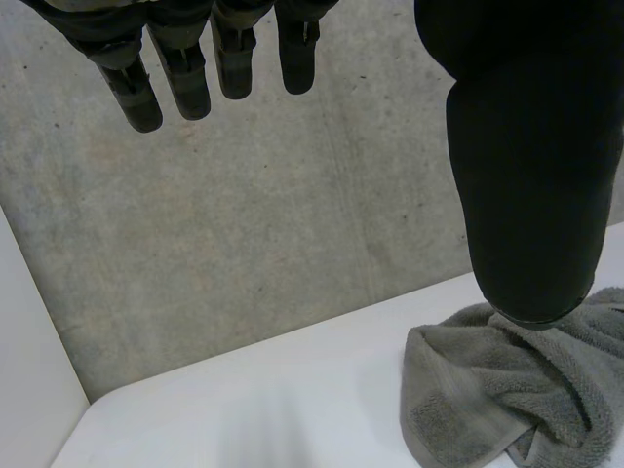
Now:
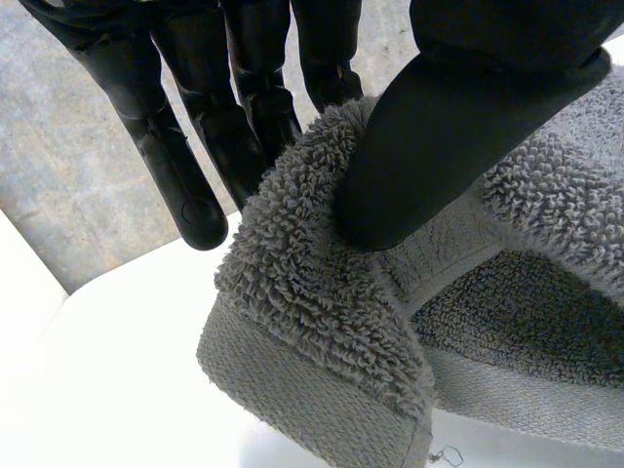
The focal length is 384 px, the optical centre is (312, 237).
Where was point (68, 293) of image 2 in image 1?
[90, 401]
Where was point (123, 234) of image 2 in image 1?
[149, 352]
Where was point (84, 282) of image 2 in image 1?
[107, 391]
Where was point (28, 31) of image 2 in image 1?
[111, 186]
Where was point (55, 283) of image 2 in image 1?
[80, 389]
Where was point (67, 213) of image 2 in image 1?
[106, 328]
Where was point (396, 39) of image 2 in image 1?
[414, 210]
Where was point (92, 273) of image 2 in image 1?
[115, 383]
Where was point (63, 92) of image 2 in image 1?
[126, 231]
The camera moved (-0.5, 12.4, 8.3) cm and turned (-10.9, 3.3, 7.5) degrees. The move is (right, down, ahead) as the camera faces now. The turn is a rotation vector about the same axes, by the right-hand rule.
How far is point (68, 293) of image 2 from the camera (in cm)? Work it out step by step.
In image 1: (90, 401)
Lens distortion: small
Without the rotation = (90, 401) rotated by (10.9, -3.3, -7.5) degrees = (94, 352)
Disparity in y = 352 − 293 = 59 px
Pixels from centre = 352 − 237 = 115 px
Depth = (focal length × move down − pixels from centre × move ahead) / disparity = (384 × 12.4 − 115 × 8.3) / 59 = (4761.6 − 954.5) / 59 = 3807.1 / 59 = 64.5 cm
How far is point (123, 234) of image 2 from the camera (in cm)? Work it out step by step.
In image 1: (149, 352)
Lens distortion: small
Without the rotation = (149, 352) rotated by (10.9, -3.3, -7.5) degrees = (142, 299)
Disparity in y = 299 − 234 = 65 px
Pixels from centre = 299 − 237 = 62 px
Depth = (focal length × move down − pixels from centre × move ahead) / disparity = (384 × 12.4 − 62 × 8.3) / 65 = (4761.6 − 514.6) / 65 = 4247 / 65 = 65.3 cm
